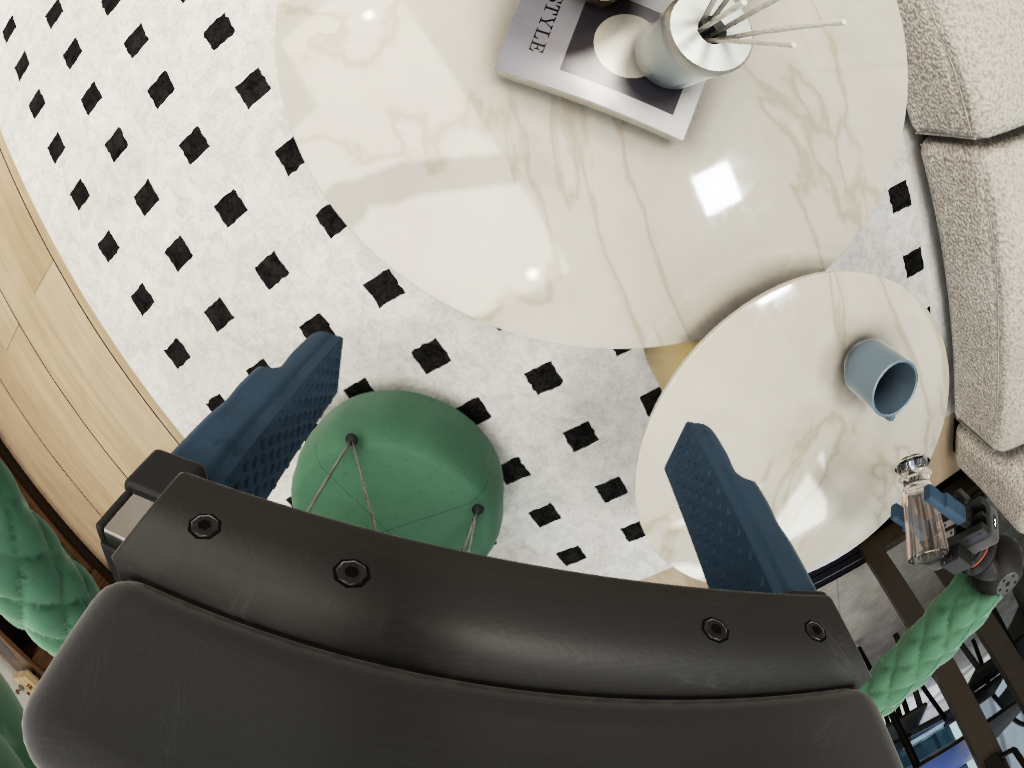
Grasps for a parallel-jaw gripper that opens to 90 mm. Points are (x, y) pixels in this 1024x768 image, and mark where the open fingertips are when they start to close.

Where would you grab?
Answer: [[863, 406], [900, 349]]

